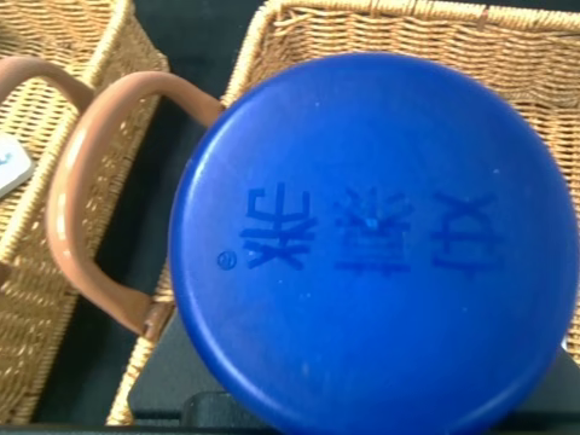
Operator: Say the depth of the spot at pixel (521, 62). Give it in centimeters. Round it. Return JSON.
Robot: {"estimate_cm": 24}
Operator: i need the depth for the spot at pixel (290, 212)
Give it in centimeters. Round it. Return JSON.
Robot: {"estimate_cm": 6}
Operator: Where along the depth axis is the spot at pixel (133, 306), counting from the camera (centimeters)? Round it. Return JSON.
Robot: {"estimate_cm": 17}
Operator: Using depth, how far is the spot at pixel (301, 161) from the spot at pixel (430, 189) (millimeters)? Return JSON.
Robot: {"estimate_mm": 21}
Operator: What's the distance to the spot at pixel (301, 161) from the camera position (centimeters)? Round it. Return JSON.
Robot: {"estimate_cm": 6}
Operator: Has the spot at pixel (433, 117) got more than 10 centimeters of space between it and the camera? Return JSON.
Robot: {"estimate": false}
